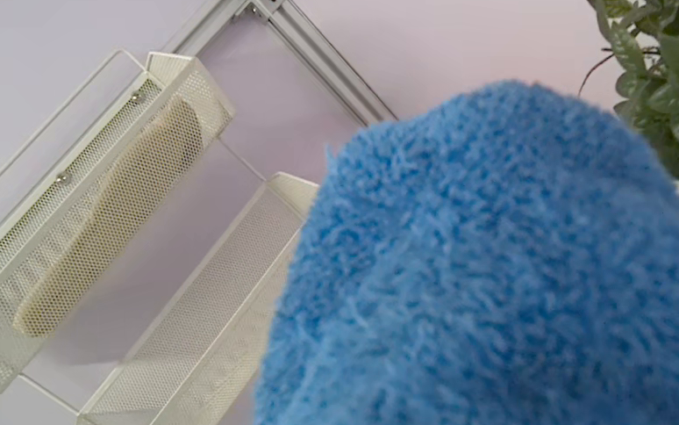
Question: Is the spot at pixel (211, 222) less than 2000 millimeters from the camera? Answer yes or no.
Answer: yes

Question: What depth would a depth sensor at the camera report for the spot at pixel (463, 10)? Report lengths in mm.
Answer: about 569 millimeters

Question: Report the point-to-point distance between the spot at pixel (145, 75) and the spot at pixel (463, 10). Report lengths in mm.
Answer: about 351 millimeters

